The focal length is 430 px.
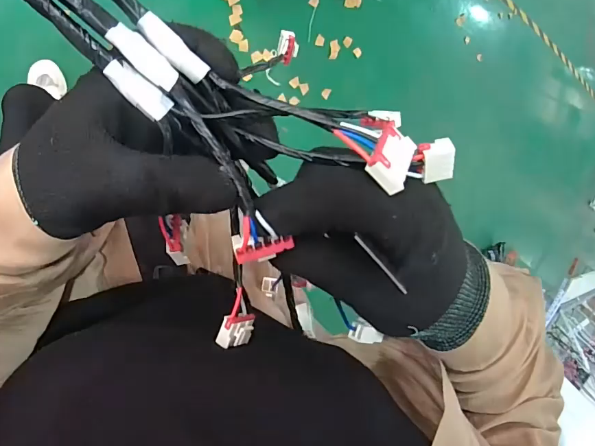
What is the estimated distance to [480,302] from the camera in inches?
7.46

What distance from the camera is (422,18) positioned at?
156.1 cm

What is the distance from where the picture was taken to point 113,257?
270 mm

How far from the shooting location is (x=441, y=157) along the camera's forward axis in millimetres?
166

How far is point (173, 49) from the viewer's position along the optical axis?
0.155 m

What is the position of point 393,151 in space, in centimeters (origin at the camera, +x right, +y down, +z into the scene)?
(3.7, -2.5, 15.3)

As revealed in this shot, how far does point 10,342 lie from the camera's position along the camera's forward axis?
181 mm

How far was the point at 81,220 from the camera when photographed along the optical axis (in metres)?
0.148

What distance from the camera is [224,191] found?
151 mm

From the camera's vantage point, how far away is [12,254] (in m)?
0.151
